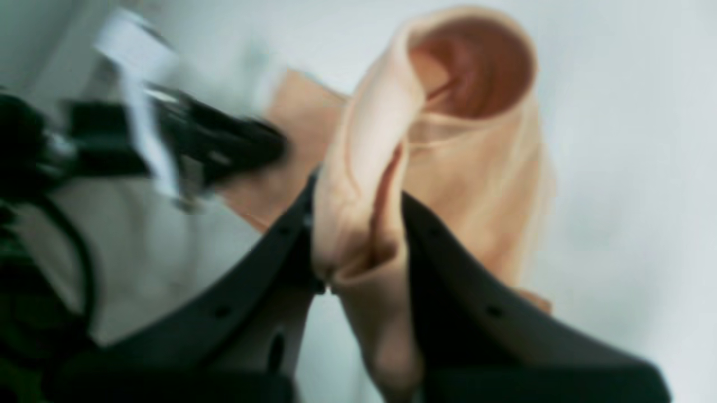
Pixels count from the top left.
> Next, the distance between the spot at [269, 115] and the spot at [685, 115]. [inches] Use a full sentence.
Measured in 3D, the distance from the spot at [269, 115] to the spot at [685, 115] is 13.8 inches.
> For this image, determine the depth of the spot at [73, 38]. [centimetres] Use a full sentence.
From the lens, the spot at [73, 38] is about 49.5 centimetres away.
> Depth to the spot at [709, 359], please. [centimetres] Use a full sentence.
The z-distance from the camera to the spot at [709, 359] is 18.1 centimetres.
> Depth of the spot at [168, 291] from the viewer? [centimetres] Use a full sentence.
The spot at [168, 291] has a depth from the camera of 30.5 centimetres.
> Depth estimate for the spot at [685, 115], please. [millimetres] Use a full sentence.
The distance between the lens and the spot at [685, 115] is 220 millimetres.
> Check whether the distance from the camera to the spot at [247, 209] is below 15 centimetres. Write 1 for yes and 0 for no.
0
